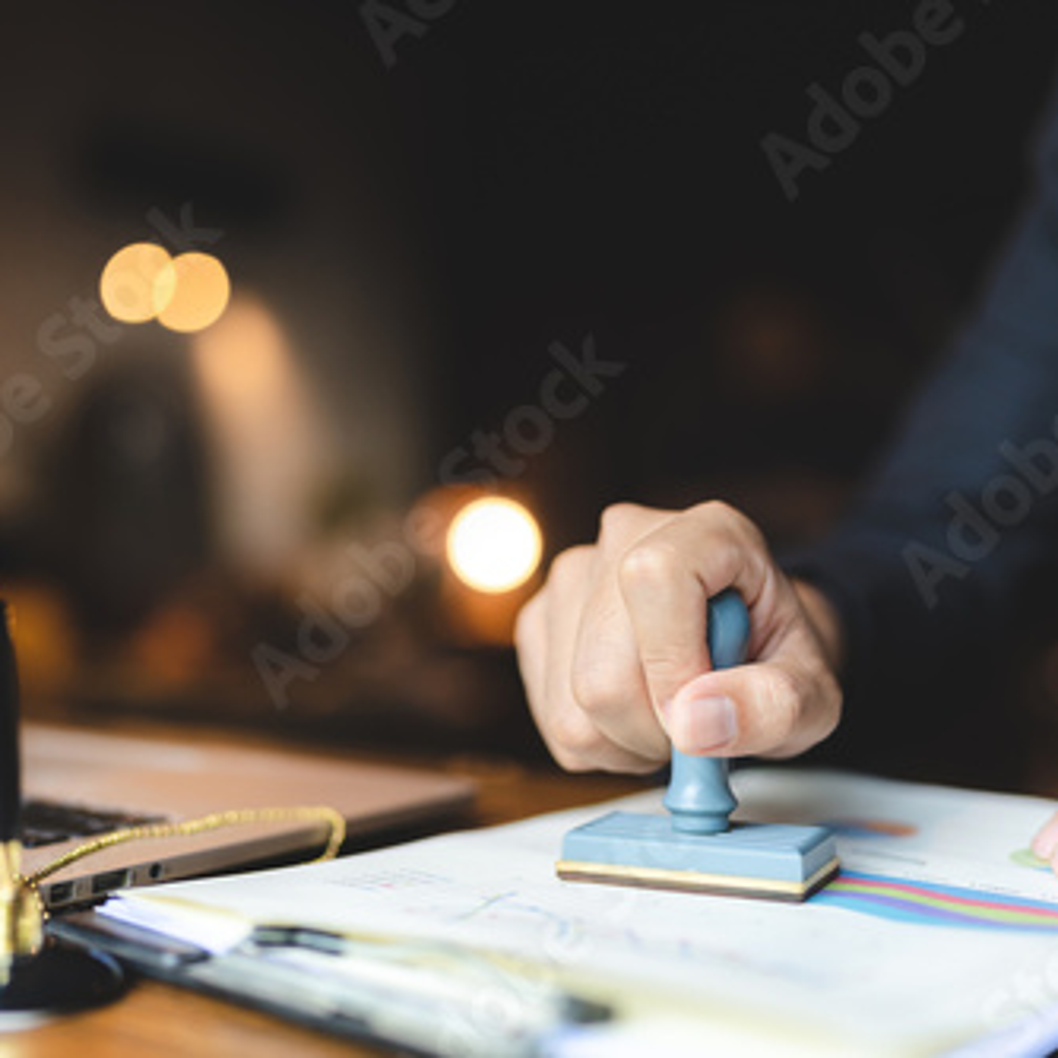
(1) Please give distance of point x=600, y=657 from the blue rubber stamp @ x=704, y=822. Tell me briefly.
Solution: Straight-line distance, point x=600, y=657 to the blue rubber stamp @ x=704, y=822: 67mm.
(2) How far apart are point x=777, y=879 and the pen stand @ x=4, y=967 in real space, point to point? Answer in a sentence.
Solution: The estimated distance from the pen stand @ x=4, y=967 to point x=777, y=879 is 197mm.
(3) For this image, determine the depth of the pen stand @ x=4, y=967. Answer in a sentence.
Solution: The pen stand @ x=4, y=967 lies at roughly 511mm from the camera.
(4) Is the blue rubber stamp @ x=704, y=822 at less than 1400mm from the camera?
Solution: yes
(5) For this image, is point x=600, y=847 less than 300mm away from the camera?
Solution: no
